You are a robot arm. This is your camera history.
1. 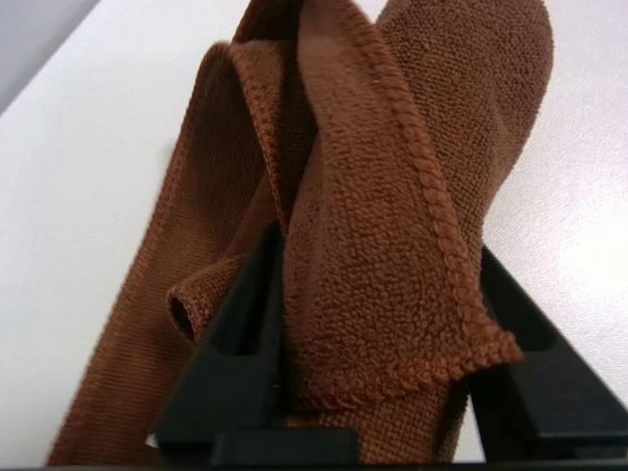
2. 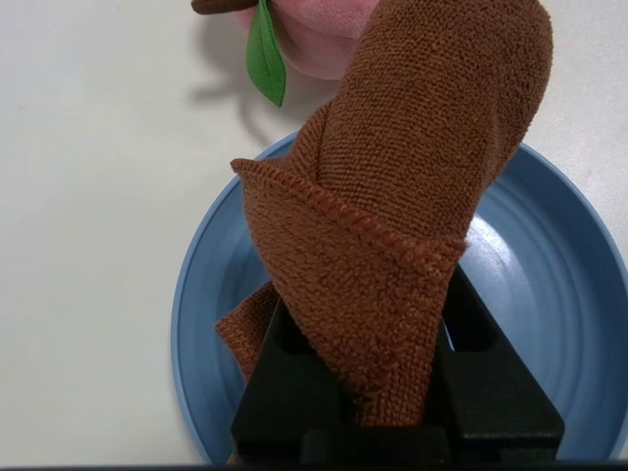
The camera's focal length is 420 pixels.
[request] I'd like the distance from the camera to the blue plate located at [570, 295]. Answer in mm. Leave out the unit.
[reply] 183
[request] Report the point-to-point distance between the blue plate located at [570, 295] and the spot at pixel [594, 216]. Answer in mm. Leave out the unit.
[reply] 37
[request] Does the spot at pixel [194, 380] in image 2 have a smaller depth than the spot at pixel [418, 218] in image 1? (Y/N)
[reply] N
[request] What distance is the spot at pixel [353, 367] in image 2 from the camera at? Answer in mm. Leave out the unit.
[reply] 78
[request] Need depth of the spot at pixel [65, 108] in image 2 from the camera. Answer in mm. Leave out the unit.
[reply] 278
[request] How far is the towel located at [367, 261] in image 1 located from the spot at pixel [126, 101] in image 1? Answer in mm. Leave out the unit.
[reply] 154
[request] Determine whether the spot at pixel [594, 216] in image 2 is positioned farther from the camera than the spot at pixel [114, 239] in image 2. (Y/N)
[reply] N
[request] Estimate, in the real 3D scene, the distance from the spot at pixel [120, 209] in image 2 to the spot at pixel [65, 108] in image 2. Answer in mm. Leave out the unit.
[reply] 85
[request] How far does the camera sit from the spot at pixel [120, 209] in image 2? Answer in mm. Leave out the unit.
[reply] 253
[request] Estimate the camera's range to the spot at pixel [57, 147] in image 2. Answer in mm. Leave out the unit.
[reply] 272
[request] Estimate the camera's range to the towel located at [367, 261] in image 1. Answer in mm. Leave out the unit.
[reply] 87
